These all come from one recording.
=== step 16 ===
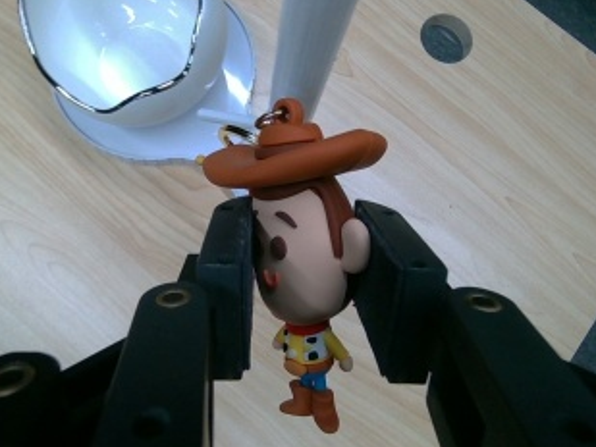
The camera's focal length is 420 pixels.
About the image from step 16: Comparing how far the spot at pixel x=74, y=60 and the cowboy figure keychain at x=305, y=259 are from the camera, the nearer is the cowboy figure keychain at x=305, y=259.
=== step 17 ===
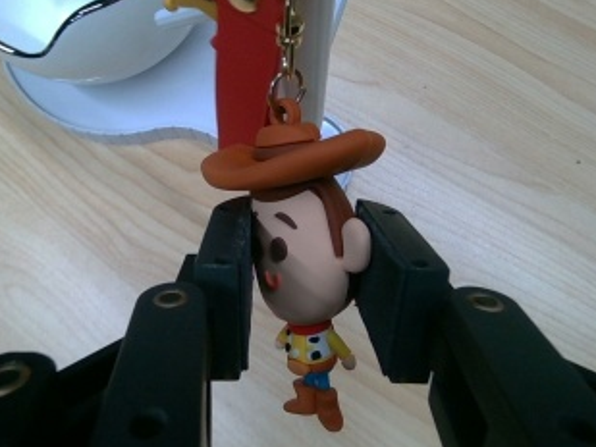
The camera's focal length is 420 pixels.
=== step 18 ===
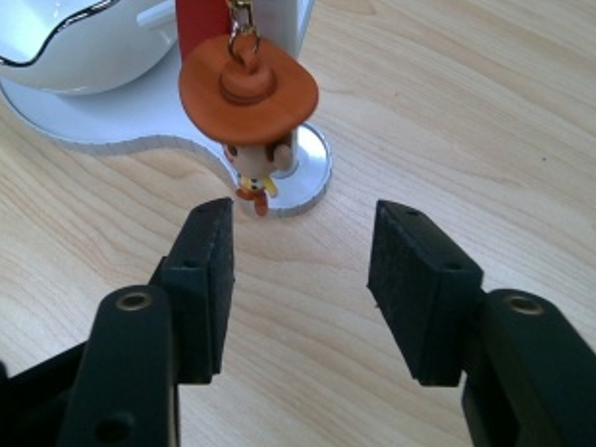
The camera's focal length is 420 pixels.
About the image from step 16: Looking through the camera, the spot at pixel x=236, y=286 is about 7.8 cm away.
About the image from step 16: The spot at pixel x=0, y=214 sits 31.5 cm from the camera.
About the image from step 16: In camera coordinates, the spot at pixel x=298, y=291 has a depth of 9.6 cm.
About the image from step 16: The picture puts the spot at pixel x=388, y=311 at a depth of 8.1 cm.
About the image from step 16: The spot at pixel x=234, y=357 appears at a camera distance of 8.2 cm.
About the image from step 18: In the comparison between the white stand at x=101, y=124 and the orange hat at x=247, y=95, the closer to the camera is the orange hat.
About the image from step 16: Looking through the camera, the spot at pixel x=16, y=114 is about 32.7 cm away.
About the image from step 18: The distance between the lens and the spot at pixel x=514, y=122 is 26.4 cm.
